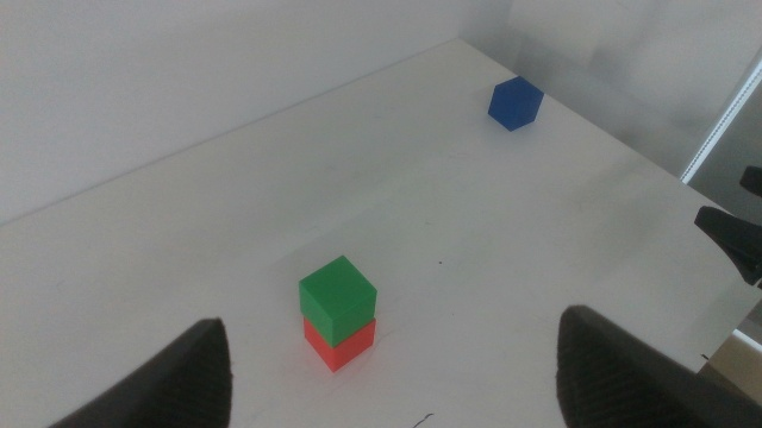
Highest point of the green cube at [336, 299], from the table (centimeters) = 11.8
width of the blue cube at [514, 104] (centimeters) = 7.6
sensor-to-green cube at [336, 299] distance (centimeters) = 46.6
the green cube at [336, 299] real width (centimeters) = 6.8
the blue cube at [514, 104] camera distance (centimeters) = 79.0
